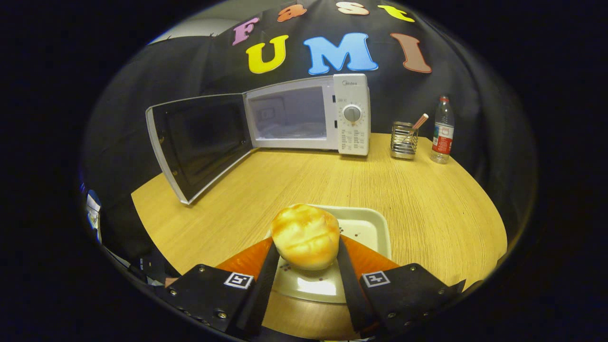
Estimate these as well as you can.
How far back from the lens is the white microwave near (351, 114)? (in inches)
Answer:
13.4 in
Give me the range from the camera to the spot at (334, 142). (in inches)
Answer:
17.0 in
Depth estimate for the spot at (405, 94), please. (in inches)
Answer:
19.5 in
does the spot at (185, 120) exceed 20 in in distance from the camera
Return a boolean.
Answer:
false
Is the camera closer to the spot at (413, 116) than to the spot at (410, 140)? Return a boolean.
Answer:
false
What is the distance between the camera and the spot at (382, 132)? (in inches)
Answer:
25.7 in
